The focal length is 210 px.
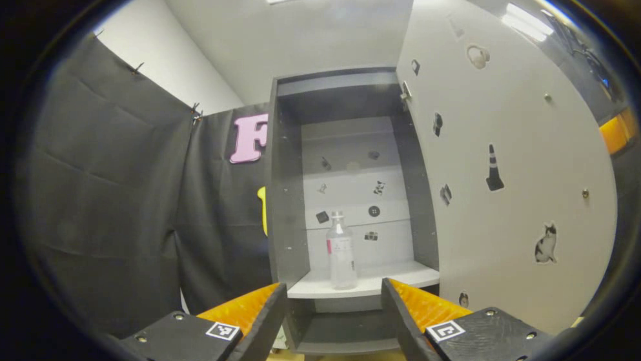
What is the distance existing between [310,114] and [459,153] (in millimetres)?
611

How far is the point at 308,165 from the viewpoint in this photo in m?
0.82

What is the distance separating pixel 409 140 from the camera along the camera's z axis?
591 mm

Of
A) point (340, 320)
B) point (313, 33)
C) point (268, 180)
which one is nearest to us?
point (268, 180)

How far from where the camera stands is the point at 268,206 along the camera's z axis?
447 mm

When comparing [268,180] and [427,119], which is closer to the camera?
[427,119]

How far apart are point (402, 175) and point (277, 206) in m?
0.49

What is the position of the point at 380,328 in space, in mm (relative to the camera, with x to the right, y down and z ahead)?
(171, 510, 451)

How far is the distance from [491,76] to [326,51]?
2.38m

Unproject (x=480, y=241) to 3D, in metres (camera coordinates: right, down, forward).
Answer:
(0.233, 0.103, 0.223)

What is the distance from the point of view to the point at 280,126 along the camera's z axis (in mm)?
575

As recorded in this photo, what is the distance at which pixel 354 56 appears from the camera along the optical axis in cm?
202.7

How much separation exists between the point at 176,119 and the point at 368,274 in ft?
4.81

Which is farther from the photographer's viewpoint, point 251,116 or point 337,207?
point 251,116

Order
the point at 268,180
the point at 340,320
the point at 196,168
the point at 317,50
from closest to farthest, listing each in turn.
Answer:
the point at 268,180 < the point at 340,320 < the point at 196,168 < the point at 317,50

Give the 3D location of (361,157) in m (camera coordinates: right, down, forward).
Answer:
(0.159, -0.104, 0.792)

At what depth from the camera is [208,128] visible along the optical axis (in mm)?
1224

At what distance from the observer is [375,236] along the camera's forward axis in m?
0.68

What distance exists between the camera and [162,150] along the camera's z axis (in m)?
0.94

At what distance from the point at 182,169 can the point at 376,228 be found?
46.63 inches

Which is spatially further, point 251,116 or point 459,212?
point 251,116

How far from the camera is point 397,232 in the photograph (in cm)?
67.3

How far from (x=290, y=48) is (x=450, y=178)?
2373 millimetres
